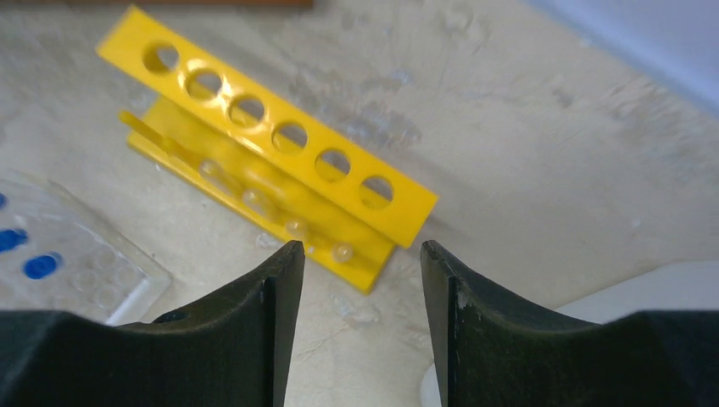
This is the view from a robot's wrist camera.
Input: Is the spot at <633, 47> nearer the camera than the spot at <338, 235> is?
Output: no
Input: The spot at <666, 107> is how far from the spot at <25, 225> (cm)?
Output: About 54.5 centimetres apart.
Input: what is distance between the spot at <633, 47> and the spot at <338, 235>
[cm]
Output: Best guess: 35.4 centimetres.
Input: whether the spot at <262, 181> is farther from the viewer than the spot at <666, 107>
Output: no
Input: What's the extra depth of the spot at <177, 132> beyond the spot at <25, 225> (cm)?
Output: Roughly 6.9 centimetres farther from the camera.
